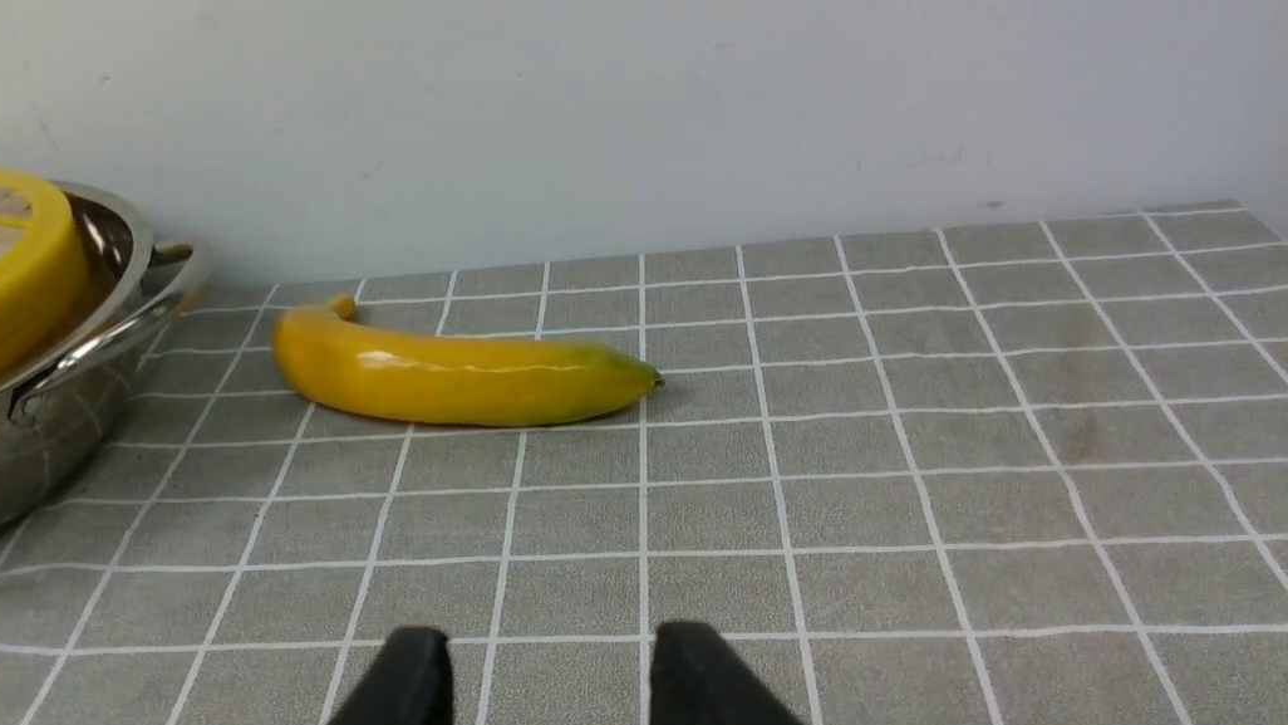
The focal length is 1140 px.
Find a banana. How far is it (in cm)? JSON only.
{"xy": [387, 375], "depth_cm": 47.3}
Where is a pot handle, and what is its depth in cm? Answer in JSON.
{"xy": [141, 324], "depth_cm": 42.1}
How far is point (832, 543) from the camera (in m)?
0.390
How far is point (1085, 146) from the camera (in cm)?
56.8
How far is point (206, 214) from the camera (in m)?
0.616
